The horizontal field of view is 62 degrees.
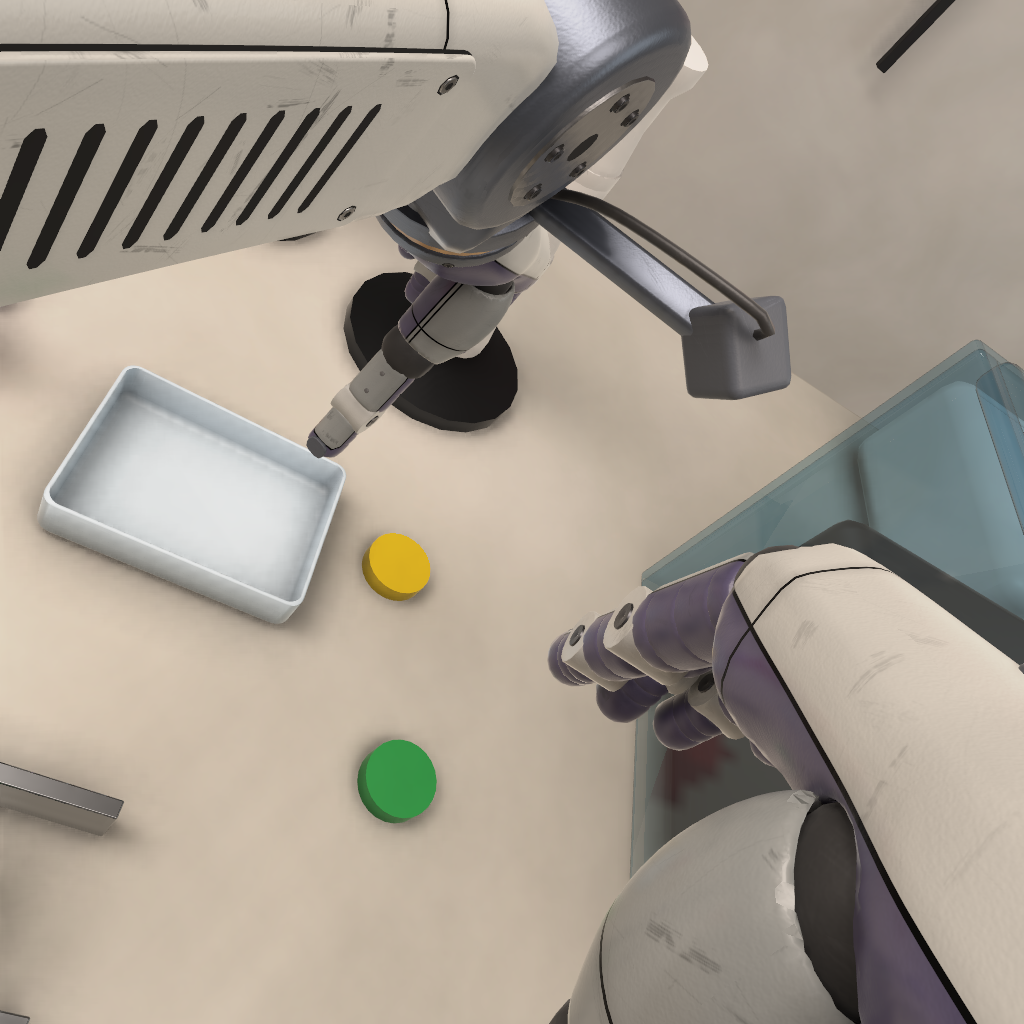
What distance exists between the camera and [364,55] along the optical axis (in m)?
0.115

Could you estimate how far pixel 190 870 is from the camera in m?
0.483

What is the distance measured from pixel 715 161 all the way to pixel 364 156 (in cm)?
191.5

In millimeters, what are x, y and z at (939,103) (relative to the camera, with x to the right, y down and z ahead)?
(861, -823, 1708)

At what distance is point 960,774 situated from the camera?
0.263ft

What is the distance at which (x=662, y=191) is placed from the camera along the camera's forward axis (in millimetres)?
1925

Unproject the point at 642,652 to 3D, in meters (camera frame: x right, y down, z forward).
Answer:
(0.027, 0.029, 0.173)

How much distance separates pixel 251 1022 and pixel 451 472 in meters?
0.436

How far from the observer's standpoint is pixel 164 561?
540mm

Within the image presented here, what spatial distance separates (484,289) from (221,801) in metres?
0.360

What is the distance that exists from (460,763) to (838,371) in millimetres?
1941

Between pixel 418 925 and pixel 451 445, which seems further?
pixel 451 445

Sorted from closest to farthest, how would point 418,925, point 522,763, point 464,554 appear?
point 418,925, point 522,763, point 464,554

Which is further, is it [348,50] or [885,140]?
[885,140]

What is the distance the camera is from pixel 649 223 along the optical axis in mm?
1989

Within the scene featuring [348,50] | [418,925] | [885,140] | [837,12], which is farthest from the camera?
[885,140]

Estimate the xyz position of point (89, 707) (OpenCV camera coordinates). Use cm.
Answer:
(-24.8, 11.5, 49.7)

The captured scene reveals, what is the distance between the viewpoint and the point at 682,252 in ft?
0.724

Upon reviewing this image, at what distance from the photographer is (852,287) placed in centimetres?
204.7

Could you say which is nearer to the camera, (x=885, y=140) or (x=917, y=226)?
(x=885, y=140)

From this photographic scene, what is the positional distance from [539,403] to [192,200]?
29.90 inches

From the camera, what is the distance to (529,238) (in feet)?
0.973

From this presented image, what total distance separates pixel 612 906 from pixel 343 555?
1.830ft
